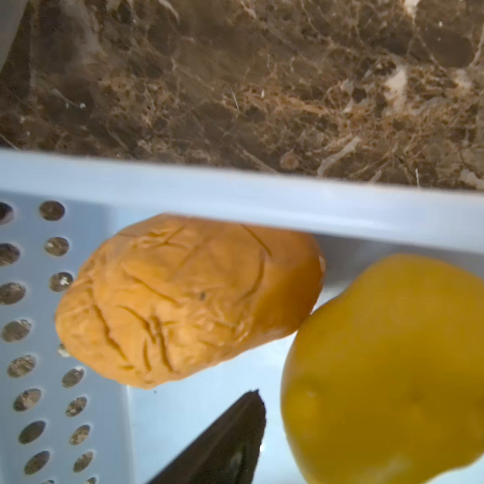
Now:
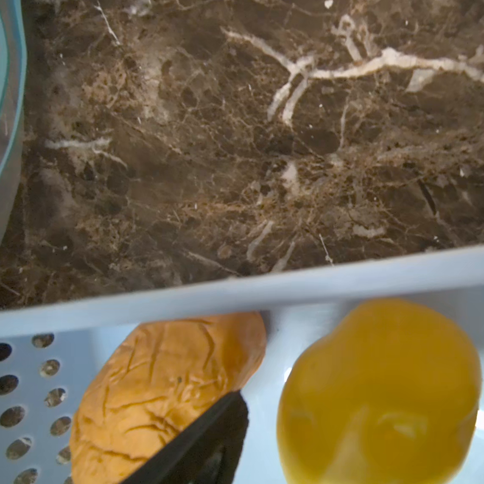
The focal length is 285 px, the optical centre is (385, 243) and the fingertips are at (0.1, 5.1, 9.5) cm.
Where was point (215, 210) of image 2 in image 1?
[287, 105]
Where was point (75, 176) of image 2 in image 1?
[106, 13]
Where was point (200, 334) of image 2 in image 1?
[254, 261]
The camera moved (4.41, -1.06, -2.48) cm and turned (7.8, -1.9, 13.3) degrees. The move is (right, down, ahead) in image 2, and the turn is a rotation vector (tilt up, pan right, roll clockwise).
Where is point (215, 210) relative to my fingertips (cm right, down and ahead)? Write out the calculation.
In image 1: (287, 105)
Lens distortion: small
Without the rotation = (287, 105) rotated by (-7.8, 1.9, -13.3) degrees = (279, 174)
Parallax in x = 279 − 215 = 64 px
Pixels from centre = 279 − 385 = -106 px
Depth = (focal length × move right − pixels from centre × move ahead) / parallax = (285 × 4.41 − (-106) × (-2.48)) / 64 = (1256.85 − 262.88) / 64 = 993.97 / 64 = 15.5 cm
Right of the camera = (x − centre x) × depth / focal length = (215 − 385) × 15.5 / 285 = -9.2 cm
Down from the camera = (y − centre y) × depth / focal length = (210 − 243) × 15.5 / 285 = -1.8 cm
From the fingertips = (right, down, depth) − fingertips = (-9.2, -1.8, 15.5) − (0.1, 5.1, 9.5) = (-9.3, -6.9, 6.0) cm
Between the fingers? no
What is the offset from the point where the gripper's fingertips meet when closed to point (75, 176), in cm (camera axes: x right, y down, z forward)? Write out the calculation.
In image 1: (106, 13)
Lens distortion: small, but non-square pixels can throw off triangulation
Estimated depth ≈ 16.7 cm
Right of the camera ≈ -18.2 cm
Down from the camera ≈ -3.7 cm
From the fingertips = (right, down, depth) − fingertips = (-18.2, -3.7, 16.7) − (0.1, 5.1, 9.5) = (-18.3, -8.8, 7.2) cm
Between the fingers? no
